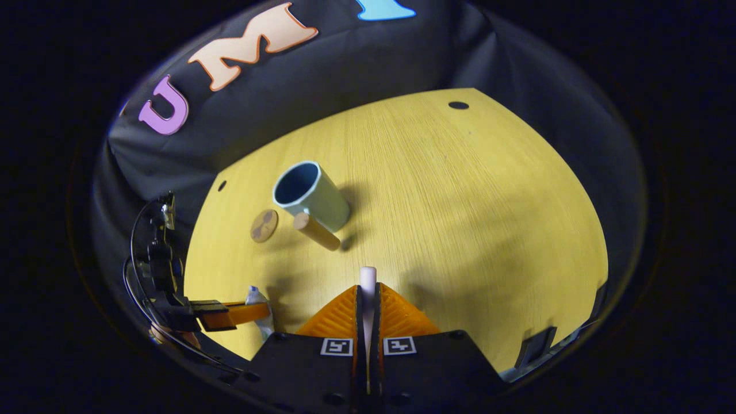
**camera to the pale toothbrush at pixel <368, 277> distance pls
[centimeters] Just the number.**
14

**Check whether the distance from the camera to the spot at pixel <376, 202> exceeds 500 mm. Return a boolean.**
false

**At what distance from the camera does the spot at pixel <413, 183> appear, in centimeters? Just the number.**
27

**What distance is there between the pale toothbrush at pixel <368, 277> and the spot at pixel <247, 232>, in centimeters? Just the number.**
34

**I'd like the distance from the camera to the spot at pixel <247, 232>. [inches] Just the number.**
14

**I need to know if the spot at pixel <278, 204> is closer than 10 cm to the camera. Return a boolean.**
false

